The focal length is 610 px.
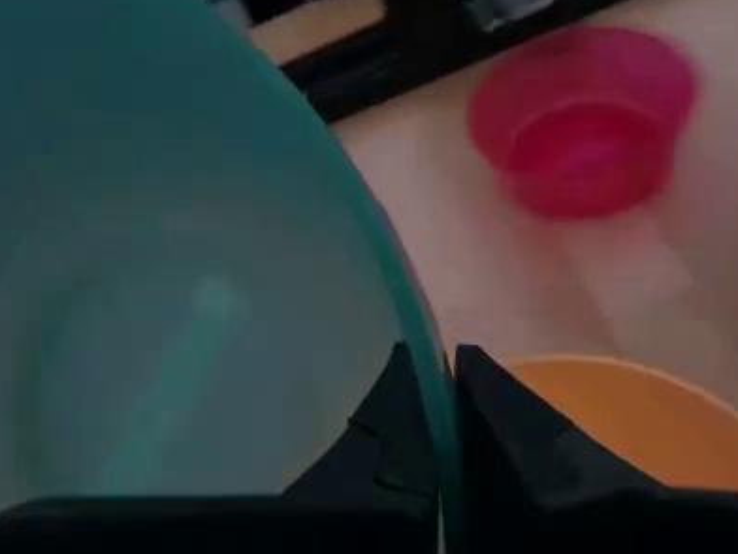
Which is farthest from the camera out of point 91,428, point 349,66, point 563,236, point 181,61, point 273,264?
point 349,66

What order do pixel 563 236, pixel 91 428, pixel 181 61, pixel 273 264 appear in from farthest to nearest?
pixel 563 236 → pixel 91 428 → pixel 273 264 → pixel 181 61

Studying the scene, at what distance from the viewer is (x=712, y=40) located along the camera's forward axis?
37.4 cm

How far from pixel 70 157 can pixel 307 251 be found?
0.195 feet

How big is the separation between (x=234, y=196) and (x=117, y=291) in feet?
0.145

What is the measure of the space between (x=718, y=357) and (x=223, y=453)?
227mm

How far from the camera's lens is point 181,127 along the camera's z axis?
12.3cm

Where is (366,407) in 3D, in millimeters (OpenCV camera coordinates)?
(0, 17, 79)

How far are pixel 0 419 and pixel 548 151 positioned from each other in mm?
315

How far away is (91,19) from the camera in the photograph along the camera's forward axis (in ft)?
0.365

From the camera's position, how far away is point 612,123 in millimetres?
363

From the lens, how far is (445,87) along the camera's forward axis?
440 millimetres

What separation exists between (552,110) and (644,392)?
0.748ft

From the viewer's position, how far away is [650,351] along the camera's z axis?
0.281 metres

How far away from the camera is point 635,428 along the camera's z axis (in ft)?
0.711

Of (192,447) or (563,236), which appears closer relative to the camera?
(192,447)

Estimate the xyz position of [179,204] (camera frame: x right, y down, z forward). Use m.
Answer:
(-0.042, -0.016, 0.136)

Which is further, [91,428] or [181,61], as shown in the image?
[91,428]

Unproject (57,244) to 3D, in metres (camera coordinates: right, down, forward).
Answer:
(-0.076, -0.008, 0.149)

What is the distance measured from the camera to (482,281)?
0.335 metres

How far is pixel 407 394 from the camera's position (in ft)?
0.271

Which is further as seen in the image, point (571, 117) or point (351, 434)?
point (571, 117)

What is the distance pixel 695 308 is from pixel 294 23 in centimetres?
43.9
